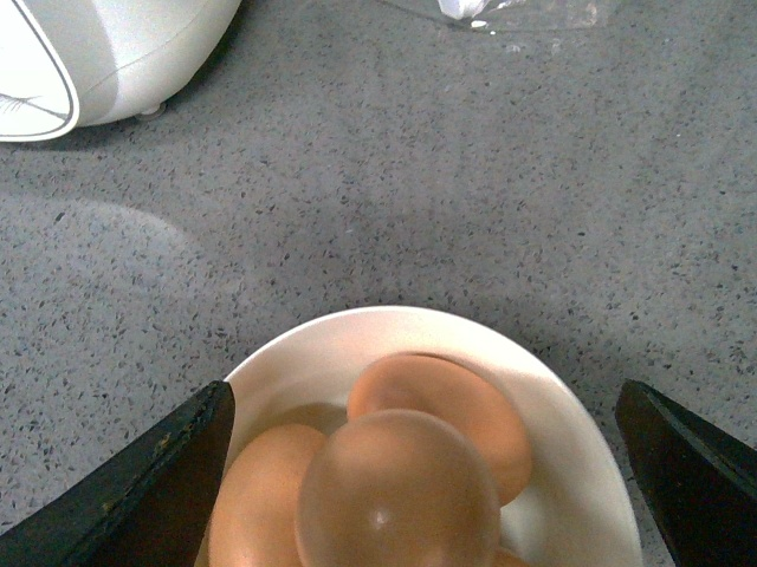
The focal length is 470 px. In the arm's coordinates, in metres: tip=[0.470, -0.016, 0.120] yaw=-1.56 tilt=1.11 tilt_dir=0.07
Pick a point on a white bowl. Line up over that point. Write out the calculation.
White bowl: at (571, 520)
Where the gripper would land: (425, 471)
Error right in the picture ≈ 0.038 m
Error up in the picture ≈ -0.019 m
Picture right, in the arm's axes = (cos(yaw), sin(yaw)) = (cos(-1.56), sin(-1.56)) = (0.011, -1.000)
Picture up, in the arm's axes = (-sin(yaw), cos(yaw)) = (1.000, 0.011)
Move = error right × picture right + error up × picture up = 0.038 × (0.011, -1.000) + (-0.019) × (1.000, 0.011) = (-0.019, -0.038) m
Goal = tip + move = (0.470, -0.016) + (-0.019, -0.038) = (0.451, -0.054) m
Distance to move = √((-0.019)² + (-0.038)²) = 0.042 m
Lined up to begin with (within 0.02 m)? 0.042 ≥ 0.02, so no
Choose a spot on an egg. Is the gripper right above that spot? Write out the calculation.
Egg: at (421, 383)
Where the gripper would land: (425, 471)
Error right in the picture ≈ 0.001 m
Error up in the picture ≈ 0.014 m
Picture right, in the arm's axes = (cos(yaw), sin(yaw)) = (cos(-1.56), sin(-1.56)) = (0.011, -1.000)
Picture up, in the arm's axes = (-sin(yaw), cos(yaw)) = (1.000, 0.011)
Move = error right × picture right + error up × picture up = 0.001 × (0.011, -1.000) + 0.014 × (1.000, 0.011) = (0.014, -0.001) m
Goal = tip + move = (0.470, -0.016) + (0.014, -0.001) = (0.484, -0.017) m
Distance to move = √(0.014² + (-0.001)²) = 0.014 m
Lined up (within 0.02 m)? 0.014 < 0.02, so yes
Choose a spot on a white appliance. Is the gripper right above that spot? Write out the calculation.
White appliance: at (83, 62)
Where the gripper would land: (425, 471)
Error right in the picture ≈ -0.136 m
Error up in the picture ≈ 0.154 m
Picture right, in the arm's axes = (cos(yaw), sin(yaw)) = (cos(-1.56), sin(-1.56)) = (0.011, -1.000)
Picture up, in the arm's axes = (-sin(yaw), cos(yaw)) = (1.000, 0.011)
Move = error right × picture right + error up × picture up = -0.136 × (0.011, -1.000) + 0.154 × (1.000, 0.011) = (0.153, 0.138) m
Goal = tip + move = (0.470, -0.016) + (0.153, 0.138) = (0.623, 0.122) m
Distance to move = √(0.153² + 0.138²) = 0.206 m
Lined up (within 0.02 m)? 0.206 ≥ 0.02, so no
